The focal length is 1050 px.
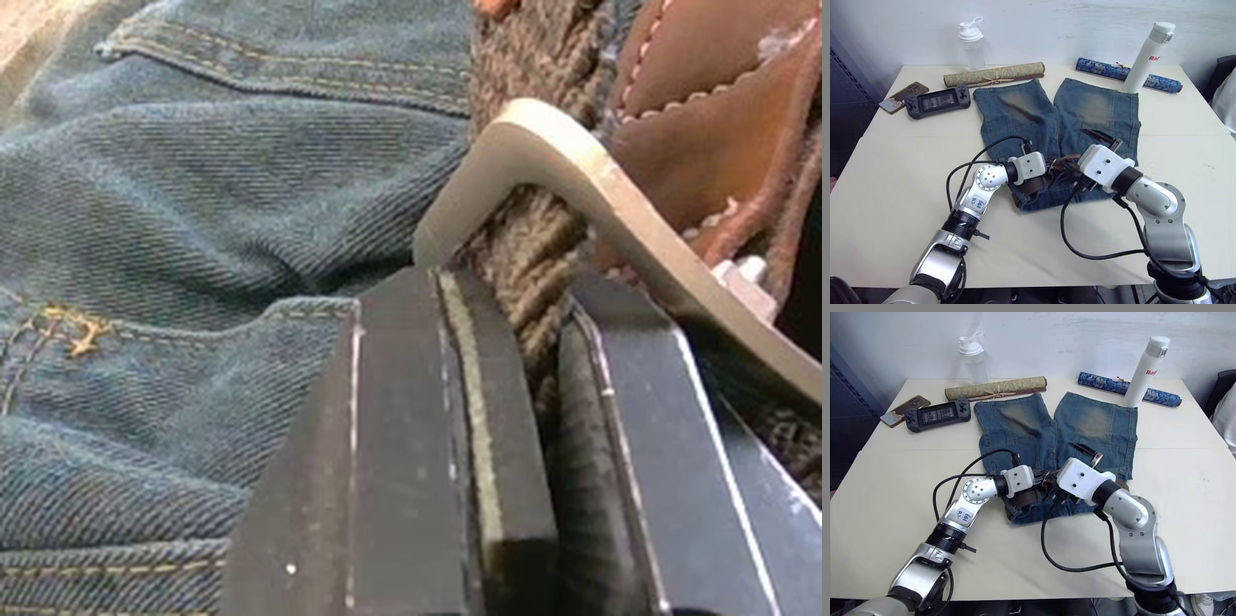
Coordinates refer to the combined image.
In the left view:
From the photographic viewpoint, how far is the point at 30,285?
0.720 feet

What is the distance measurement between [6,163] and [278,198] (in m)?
0.08

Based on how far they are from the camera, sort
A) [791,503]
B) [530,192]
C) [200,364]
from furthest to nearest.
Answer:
[200,364] → [530,192] → [791,503]

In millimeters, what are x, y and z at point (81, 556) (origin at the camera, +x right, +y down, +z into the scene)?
(-52, 39, 164)

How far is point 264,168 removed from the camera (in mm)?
211

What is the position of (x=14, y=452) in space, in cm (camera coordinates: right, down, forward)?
(-6.9, 2.5, 18.1)

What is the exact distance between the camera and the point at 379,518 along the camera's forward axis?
0.199 feet

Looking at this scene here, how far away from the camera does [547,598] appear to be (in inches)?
2.47

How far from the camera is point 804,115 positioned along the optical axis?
0.09 meters

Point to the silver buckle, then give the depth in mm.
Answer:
(594, 200), 79 mm

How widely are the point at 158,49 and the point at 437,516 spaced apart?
225mm

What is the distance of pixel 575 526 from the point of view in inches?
2.59

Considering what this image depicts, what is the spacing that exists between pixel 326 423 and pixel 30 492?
12.3cm

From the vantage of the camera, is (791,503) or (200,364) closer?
(791,503)

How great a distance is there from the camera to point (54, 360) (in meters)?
0.20

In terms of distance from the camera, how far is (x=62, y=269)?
0.22 m

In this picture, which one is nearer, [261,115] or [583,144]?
[583,144]

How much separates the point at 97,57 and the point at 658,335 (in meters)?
0.24
